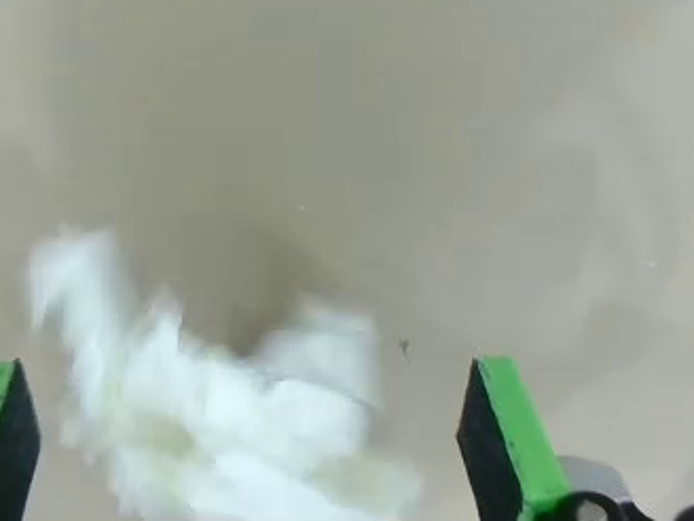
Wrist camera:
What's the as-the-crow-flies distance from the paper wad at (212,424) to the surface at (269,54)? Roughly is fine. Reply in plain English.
I'd say 7 centimeters.
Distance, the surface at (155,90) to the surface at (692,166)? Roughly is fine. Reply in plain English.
The distance is about 12 centimeters.
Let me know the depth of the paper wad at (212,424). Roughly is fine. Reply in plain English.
Roughly 15 centimeters from the viewpoint.
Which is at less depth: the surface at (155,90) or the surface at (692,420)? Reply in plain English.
The nearer one is the surface at (155,90).
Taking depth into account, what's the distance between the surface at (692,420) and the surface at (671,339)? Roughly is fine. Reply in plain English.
Close to 4 centimeters.
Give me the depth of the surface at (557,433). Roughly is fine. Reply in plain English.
Roughly 21 centimeters from the viewpoint.
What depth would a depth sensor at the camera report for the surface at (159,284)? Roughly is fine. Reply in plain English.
It's about 17 centimeters away.
